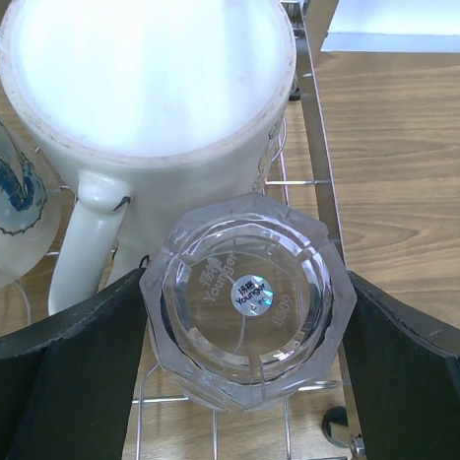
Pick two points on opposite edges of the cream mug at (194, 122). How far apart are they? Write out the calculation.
True size ≈ 8.0 cm
Edges: (47, 153), (286, 104)
Apparent size = √((286 − 47)² + (153 − 104)²) = 244 px
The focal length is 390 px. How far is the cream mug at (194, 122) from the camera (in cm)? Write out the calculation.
Distance from the camera = focal length × true size / apparent size = 390 × 8.0 / 244 = 12.8 cm
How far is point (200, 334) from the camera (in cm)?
12.5
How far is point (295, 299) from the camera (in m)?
0.13
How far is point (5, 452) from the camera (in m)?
0.06
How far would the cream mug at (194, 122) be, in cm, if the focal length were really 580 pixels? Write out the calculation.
Distance from the camera = focal length × true size / apparent size = 580 × 8.0 / 244 = 19.0 cm
